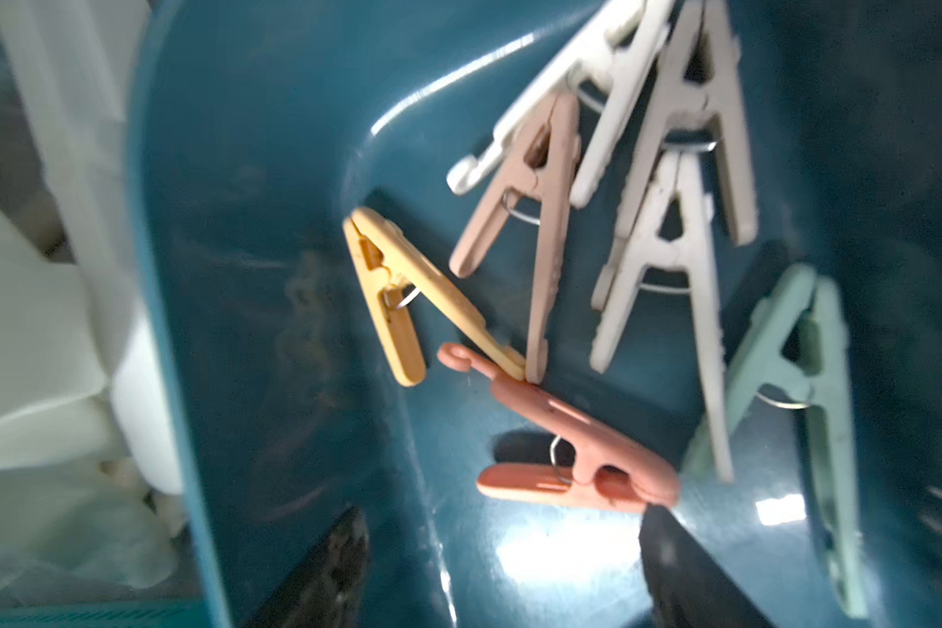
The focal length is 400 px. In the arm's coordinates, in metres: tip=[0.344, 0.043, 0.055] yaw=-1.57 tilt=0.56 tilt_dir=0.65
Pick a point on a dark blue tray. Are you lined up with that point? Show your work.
Dark blue tray: at (250, 199)
Where the gripper would land: (533, 473)
Offset right in the image ≈ -0.080 m
Offset up in the image ≈ 0.078 m
Image right, in the arm's axes = (cos(yaw), sin(yaw)) = (cos(-1.57), sin(-1.57)) = (0.001, -1.000)
Image up, in the arm's axes = (-sin(yaw), cos(yaw)) = (1.000, 0.001)
Move = offset right * image right + offset up * image up = -0.080 * (0.001, -1.000) + 0.078 * (1.000, 0.001) = (0.078, 0.080) m
New position = tip + move = (0.344, 0.043) + (0.078, 0.080) = (0.422, 0.123) m
Distance to move = sqrt(0.078^2 + 0.080^2) = 0.112 m
Lined up (within 0.02 m)? 0.112 >= 0.02, so no
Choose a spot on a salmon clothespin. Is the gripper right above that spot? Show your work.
Salmon clothespin: at (578, 466)
Where the gripper would land: (533, 473)
Offset right in the image ≈ 0.014 m
Offset up in the image ≈ 0.007 m
Image right, in the arm's axes = (cos(yaw), sin(yaw)) = (cos(-1.57), sin(-1.57)) = (0.001, -1.000)
Image up, in the arm's axes = (-sin(yaw), cos(yaw)) = (1.000, 0.001)
Move = offset right * image right + offset up * image up = 0.014 * (0.001, -1.000) + 0.007 * (1.000, 0.001) = (0.007, -0.014) m
New position = tip + move = (0.344, 0.043) + (0.007, -0.014) = (0.351, 0.029) m
Distance to move = sqrt(0.007^2 + (-0.014)^2) = 0.016 m
Lined up (within 0.02 m)? 0.016 < 0.02, so yes
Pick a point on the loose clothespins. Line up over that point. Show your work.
Loose clothespins: at (660, 199)
Where the gripper would land: (533, 473)
Offset right in the image ≈ 0.035 m
Offset up in the image ≈ 0.076 m
Image right, in the arm's axes = (cos(yaw), sin(yaw)) = (cos(-1.57), sin(-1.57)) = (0.001, -1.000)
Image up, in the arm's axes = (-sin(yaw), cos(yaw)) = (1.000, 0.001)
Move = offset right * image right + offset up * image up = 0.035 * (0.001, -1.000) + 0.076 * (1.000, 0.001) = (0.076, -0.035) m
New position = tip + move = (0.344, 0.043) + (0.076, -0.035) = (0.420, 0.008) m
Distance to move = sqrt(0.076^2 + (-0.035)^2) = 0.084 m
Already lined up (within 0.02 m)? 0.084 >= 0.02, so no
